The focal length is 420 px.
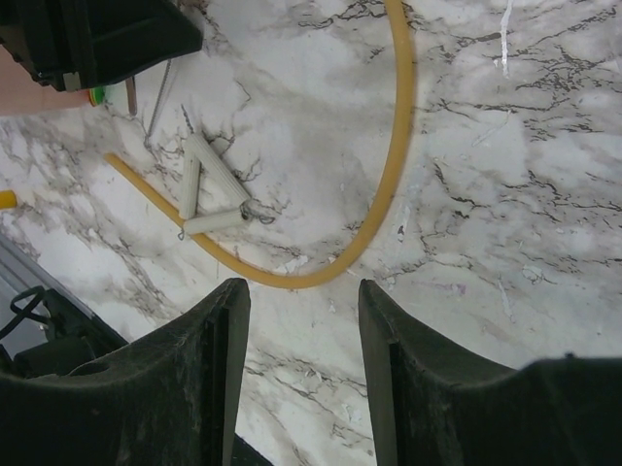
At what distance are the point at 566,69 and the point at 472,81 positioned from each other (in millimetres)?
34

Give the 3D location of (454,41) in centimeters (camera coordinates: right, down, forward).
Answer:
(6.0, -8.0, 17.5)

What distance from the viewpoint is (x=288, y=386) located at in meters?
0.282

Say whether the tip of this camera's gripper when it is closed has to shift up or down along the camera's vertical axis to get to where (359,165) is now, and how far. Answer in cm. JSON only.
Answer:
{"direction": "up", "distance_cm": 5.4}

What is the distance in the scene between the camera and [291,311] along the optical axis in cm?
26.5

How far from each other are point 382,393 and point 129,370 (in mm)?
54

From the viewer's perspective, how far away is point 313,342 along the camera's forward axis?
0.259 meters

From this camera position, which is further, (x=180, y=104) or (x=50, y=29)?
(x=180, y=104)

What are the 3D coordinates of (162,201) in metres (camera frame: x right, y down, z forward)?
(-0.109, -0.023, 0.313)

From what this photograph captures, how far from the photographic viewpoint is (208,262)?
30.3 cm

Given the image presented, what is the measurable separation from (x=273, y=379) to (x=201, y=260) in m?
0.098

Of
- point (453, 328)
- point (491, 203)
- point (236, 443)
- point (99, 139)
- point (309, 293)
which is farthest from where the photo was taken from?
point (99, 139)

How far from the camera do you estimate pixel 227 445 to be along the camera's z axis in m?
0.118

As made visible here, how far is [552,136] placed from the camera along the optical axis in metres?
0.162

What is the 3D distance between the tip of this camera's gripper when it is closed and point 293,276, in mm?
108

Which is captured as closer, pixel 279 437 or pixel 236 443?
pixel 279 437

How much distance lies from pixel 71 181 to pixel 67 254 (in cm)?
8.5

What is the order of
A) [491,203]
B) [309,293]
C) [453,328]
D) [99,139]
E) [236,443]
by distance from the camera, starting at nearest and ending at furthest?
[491,203] → [453,328] → [309,293] → [236,443] → [99,139]

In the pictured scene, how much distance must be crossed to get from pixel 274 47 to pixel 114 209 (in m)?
0.215

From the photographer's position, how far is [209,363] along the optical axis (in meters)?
0.097

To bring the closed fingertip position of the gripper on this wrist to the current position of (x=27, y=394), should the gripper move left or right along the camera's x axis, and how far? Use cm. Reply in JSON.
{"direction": "left", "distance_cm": 2.5}

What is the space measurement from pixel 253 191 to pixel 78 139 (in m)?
0.210

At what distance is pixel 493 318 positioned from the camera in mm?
190

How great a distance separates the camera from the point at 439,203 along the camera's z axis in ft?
0.636

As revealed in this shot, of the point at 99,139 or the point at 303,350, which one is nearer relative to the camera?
the point at 303,350

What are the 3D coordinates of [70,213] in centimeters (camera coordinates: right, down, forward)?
(-23.3, -1.9, 41.1)

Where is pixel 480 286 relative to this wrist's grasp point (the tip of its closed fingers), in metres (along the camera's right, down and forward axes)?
(0.080, 0.005, 0.042)
